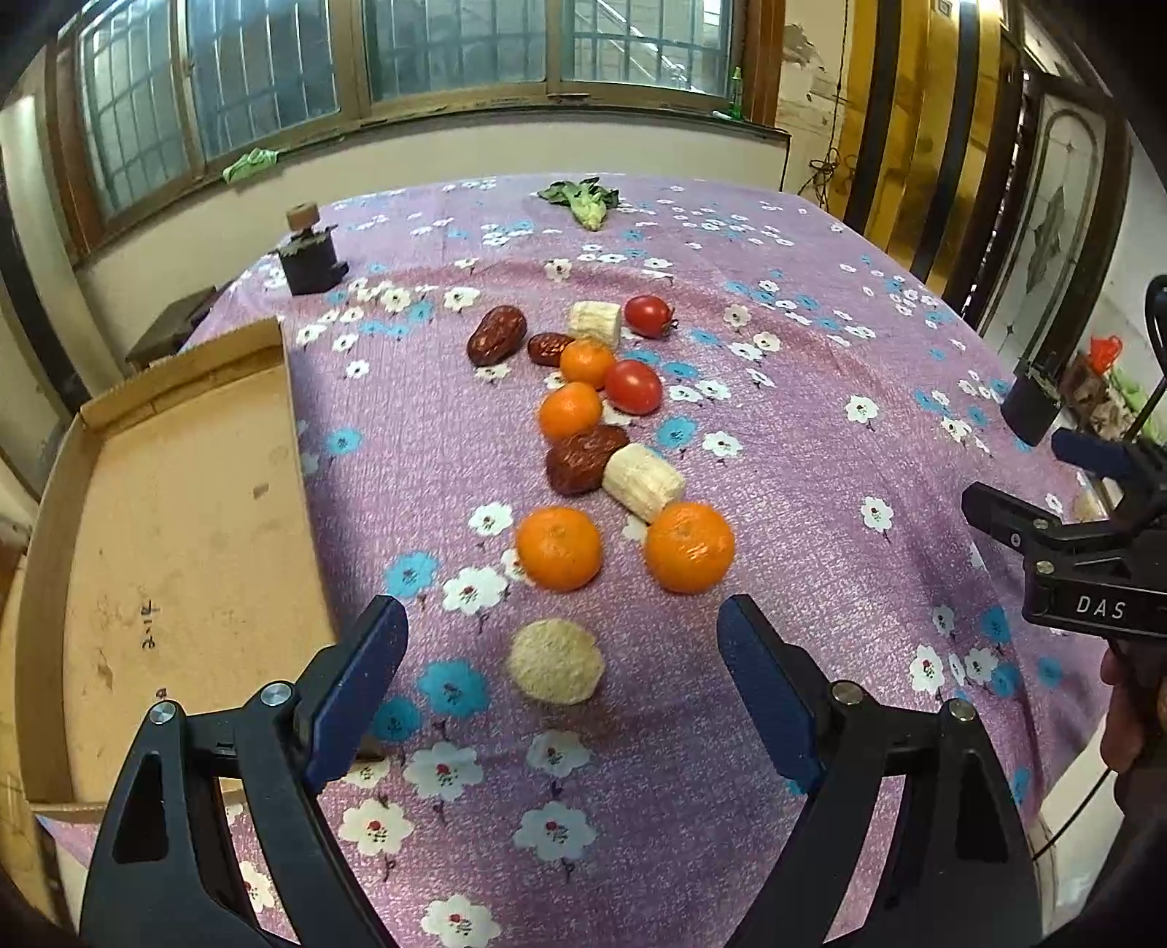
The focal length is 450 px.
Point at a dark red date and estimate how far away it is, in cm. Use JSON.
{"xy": [584, 460], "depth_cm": 19.5}
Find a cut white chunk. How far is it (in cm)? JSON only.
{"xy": [644, 482], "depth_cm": 18.8}
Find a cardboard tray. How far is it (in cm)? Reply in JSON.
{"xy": [176, 511], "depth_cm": 18.9}
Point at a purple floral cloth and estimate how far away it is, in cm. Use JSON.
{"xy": [803, 453], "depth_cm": 22.9}
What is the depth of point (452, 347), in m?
0.29
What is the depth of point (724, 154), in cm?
111.1
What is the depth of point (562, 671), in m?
0.14
